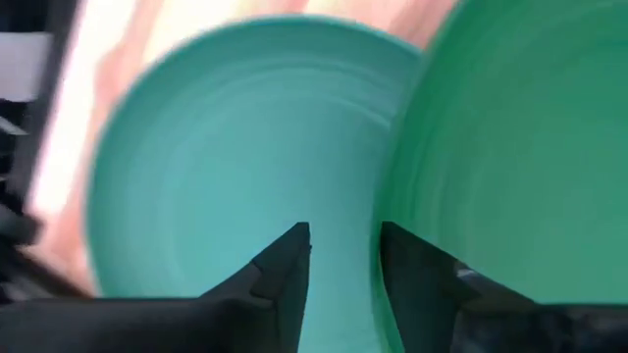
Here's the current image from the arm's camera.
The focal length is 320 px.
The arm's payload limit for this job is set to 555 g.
Looking at this photo, what's the depth of the teal plate located at 226,196 in m?
0.200
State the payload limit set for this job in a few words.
555 g
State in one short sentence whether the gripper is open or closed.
The gripper is open, with a gap between its fingertips.
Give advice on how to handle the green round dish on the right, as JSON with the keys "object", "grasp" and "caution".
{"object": "green round dish", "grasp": "pinch the rim between the fingers", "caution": "keep it level and avoid knocking the dish beside it"}
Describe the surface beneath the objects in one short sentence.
The surface is pinkish and pale with blurry streaks.
Pick the farther one: the spot at pixel 230,80 or the spot at pixel 84,99.
spot at pixel 84,99
